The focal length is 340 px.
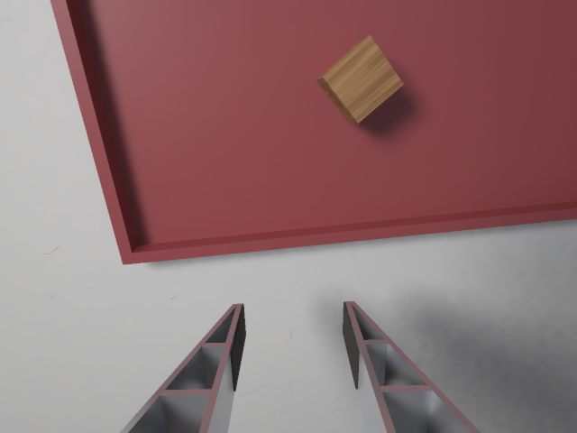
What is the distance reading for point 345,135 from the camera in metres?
0.161

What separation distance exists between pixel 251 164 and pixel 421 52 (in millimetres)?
90

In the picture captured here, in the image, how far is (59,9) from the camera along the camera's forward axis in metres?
0.131

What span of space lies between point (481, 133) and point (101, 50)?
0.175 meters

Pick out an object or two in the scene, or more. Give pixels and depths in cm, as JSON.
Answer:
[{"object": "tray", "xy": [279, 152], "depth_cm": 16.2}, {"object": "cube", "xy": [360, 80], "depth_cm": 13.2}]

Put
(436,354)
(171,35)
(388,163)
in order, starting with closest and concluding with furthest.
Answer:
(171,35) < (388,163) < (436,354)

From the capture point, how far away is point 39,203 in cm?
16.7

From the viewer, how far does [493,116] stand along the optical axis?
0.530ft

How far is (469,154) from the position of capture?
16.7cm

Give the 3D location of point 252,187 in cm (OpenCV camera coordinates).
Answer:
(-1.7, -1.4, 16.7)

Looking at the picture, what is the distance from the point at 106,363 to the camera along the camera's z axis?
200mm

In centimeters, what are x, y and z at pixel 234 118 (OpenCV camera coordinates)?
(-2.4, -4.5, 15.6)

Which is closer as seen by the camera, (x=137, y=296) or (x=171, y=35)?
(x=171, y=35)

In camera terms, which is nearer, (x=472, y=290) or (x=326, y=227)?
(x=326, y=227)

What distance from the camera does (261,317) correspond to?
0.195 meters

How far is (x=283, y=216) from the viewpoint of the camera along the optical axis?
0.172 metres

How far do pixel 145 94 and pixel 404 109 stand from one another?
0.117 meters

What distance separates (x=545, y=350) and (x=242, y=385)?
0.618ft
